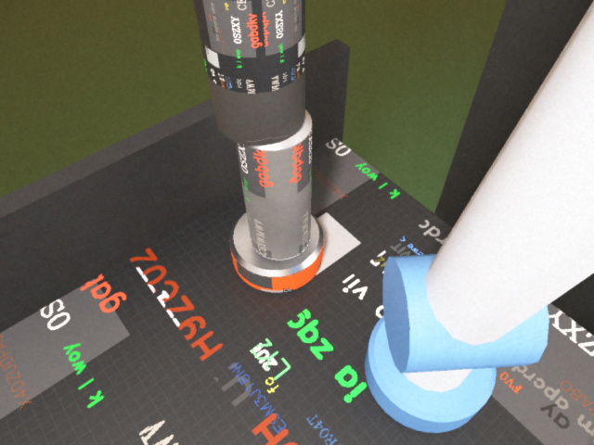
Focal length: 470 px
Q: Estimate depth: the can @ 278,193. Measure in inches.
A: roughly 13.1 inches
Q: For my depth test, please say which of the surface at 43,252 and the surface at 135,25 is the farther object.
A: the surface at 135,25
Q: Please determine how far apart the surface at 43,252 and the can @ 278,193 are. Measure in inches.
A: roughly 8.0 inches
